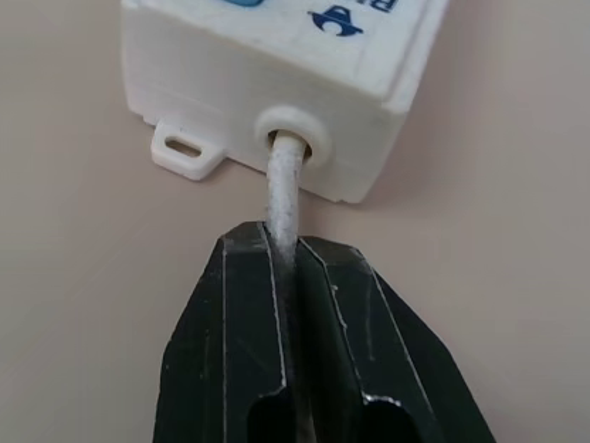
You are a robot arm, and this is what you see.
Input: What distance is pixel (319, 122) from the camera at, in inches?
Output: 4.3 in.
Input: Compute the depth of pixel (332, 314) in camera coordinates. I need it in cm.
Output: The camera is 7.1 cm from pixel (332, 314).
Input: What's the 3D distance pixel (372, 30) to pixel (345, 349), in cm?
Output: Just about 6.9 cm.
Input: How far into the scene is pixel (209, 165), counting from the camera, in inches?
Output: Its depth is about 5.3 in.
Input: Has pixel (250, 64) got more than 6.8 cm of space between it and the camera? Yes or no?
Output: Yes
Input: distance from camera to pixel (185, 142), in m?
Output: That's 0.136 m.
